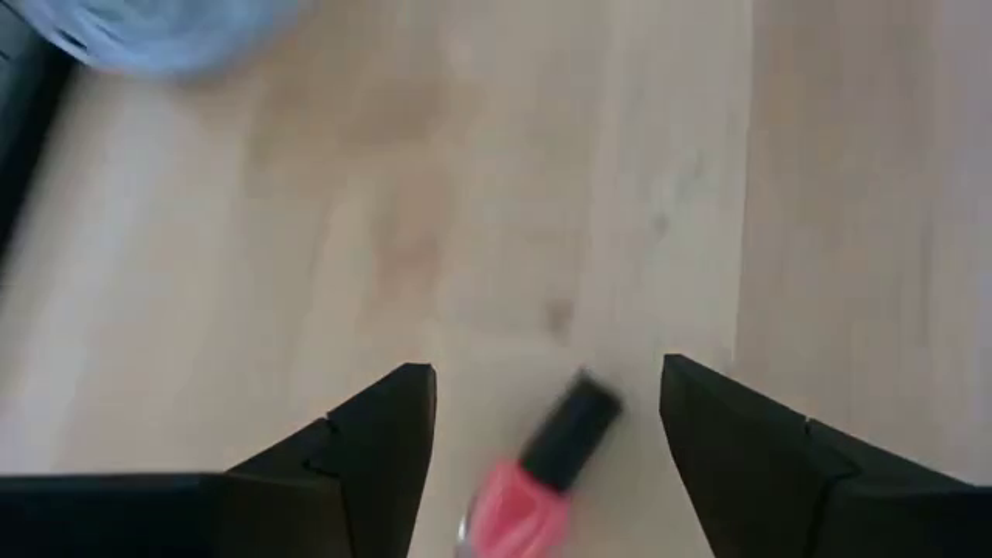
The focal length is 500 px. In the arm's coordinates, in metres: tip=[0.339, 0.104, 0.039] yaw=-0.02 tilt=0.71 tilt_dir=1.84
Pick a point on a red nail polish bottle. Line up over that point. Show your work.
Red nail polish bottle: pixel (535, 468)
Spot straight below the gripper: (566, 391)
Gap right in the picture ~ -0.008 m
Gap up in the picture ~ -0.021 m
Picture right, in the arm's axes = (cos(yaw), sin(yaw)) = (cos(-0.02), sin(-0.02)) = (1.000, -0.020)
Picture up, in the arm's axes = (-sin(yaw), cos(yaw)) = (0.020, 1.000)
Move = gap right * picture right + gap up * picture up = -0.008 * (1.000, -0.020) + (-0.021) * (0.020, 1.000) = (-0.008, -0.021) m
Target = tip + move = (0.339, 0.104) + (-0.008, -0.021) = (0.331, 0.083) m
Distance to move = sqrt((-0.008)**2 + (-0.021)**2) = 0.022 m
Lined up before moving (within 0.02 m)? 0.022 >= 0.02, so no
